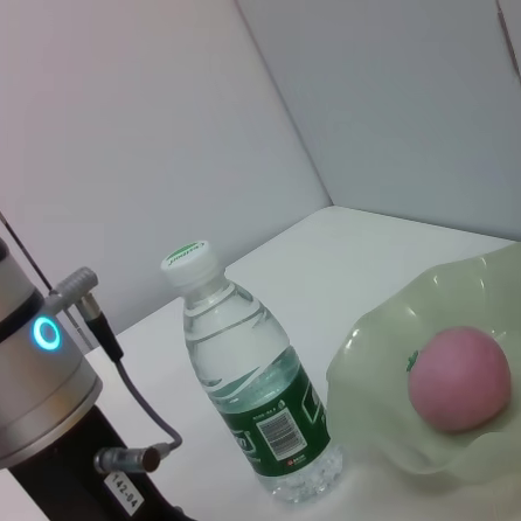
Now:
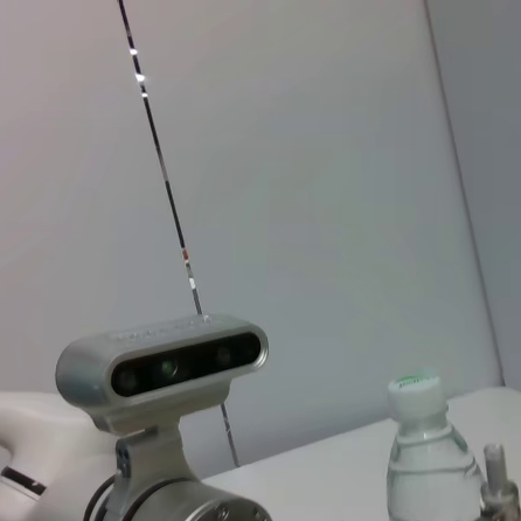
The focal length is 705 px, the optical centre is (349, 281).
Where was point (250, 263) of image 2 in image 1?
[33, 144]
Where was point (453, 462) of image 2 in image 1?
[242, 317]
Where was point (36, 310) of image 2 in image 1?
out of view
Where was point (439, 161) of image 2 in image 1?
out of view
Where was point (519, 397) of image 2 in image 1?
[345, 214]
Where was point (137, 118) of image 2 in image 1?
out of view
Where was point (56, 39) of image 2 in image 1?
out of view
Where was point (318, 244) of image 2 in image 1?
[102, 107]
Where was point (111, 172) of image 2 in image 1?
out of view
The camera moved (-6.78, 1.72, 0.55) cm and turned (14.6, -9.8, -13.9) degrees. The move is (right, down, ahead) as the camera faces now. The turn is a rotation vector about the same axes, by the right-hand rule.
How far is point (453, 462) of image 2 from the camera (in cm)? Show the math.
In image 1: (242, 317)
Lens distortion: small
Corrected for the turn = (242, 317) rotated by (-14.6, 9.8, 13.9) degrees = (333, 487)
Shift in x = 333 - 453 = -120 px
Pixels from centre = 333 - 349 = -16 px
Depth = (focal length * move right - pixels from centre * move ahead) / shift = (705 * (-6.78) - (-16) * 0.55) / (-120) = (-4779.9 - (-8.8)) / (-120) = -4771.1 / (-120) = 39.8 cm
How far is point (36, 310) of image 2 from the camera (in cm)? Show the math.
In image 1: out of view, so can't triangulate
Depth: about 79.4 cm
